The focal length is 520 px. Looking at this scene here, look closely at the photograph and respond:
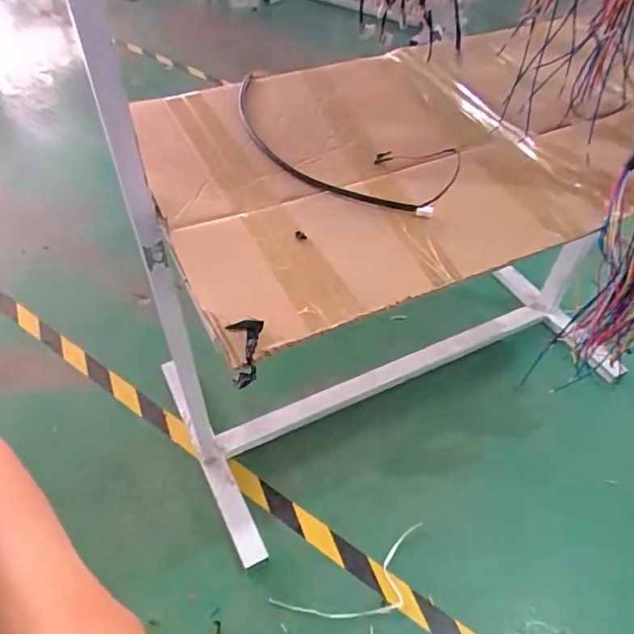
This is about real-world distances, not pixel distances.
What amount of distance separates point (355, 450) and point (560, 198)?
2.103 ft

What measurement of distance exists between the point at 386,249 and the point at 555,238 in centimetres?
19.0

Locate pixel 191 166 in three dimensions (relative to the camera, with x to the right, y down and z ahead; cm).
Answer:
(-16.2, -19.4, 66.5)

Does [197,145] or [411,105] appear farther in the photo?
[411,105]

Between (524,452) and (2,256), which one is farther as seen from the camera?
(2,256)

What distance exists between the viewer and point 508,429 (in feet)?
3.568

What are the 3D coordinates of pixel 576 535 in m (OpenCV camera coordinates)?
(0.491, 0.413, 0.977)

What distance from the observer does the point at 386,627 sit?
86.6 cm

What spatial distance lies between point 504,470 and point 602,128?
657mm

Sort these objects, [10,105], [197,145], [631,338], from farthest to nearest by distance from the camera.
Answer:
1. [10,105]
2. [631,338]
3. [197,145]

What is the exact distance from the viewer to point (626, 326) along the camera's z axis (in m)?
0.745

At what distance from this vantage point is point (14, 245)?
1423 millimetres

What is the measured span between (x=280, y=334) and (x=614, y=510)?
84.8 cm

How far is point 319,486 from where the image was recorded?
1.014 meters

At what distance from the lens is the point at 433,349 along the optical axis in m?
1.203

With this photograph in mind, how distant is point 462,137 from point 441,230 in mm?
186

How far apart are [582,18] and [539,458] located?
2.620ft

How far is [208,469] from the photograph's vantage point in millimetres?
1018

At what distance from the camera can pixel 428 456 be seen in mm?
1058

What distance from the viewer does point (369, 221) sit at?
0.592m

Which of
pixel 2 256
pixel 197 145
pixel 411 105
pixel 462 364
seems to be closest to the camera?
pixel 197 145

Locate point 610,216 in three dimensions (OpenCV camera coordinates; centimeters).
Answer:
(33.9, -11.6, 59.7)
